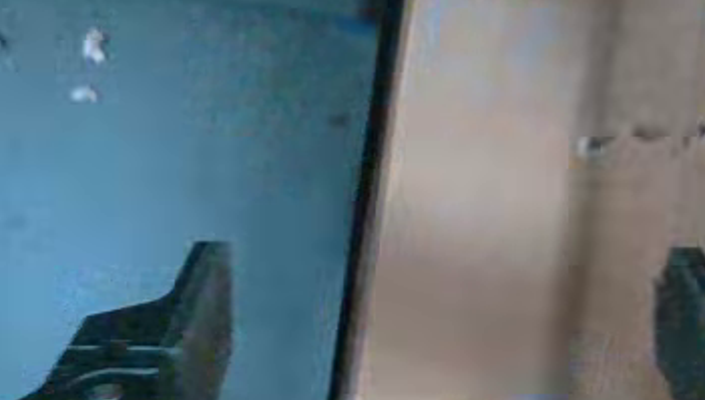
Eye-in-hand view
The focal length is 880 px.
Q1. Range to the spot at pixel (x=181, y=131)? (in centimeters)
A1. Roughly 29.4 centimeters.

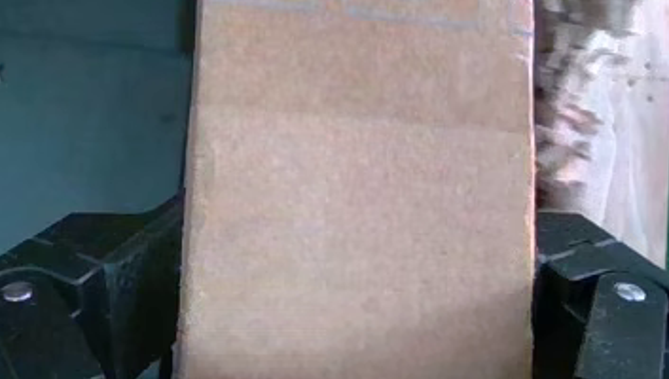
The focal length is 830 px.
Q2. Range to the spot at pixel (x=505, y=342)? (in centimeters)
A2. Roughly 12.5 centimeters.

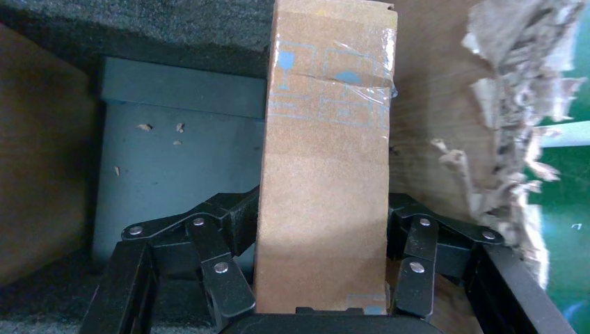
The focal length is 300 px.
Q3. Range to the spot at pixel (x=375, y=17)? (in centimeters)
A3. Roughly 12.6 centimeters.

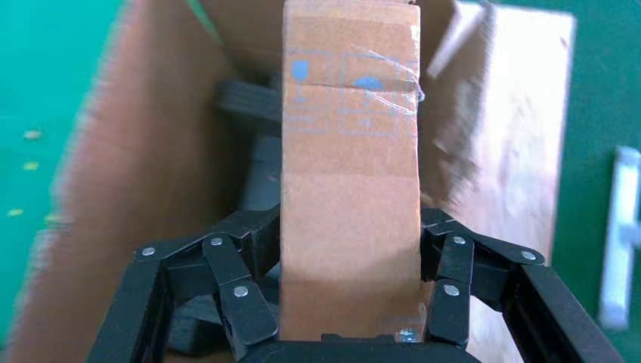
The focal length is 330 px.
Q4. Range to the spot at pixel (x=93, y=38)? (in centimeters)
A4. Roughly 47.2 centimeters.

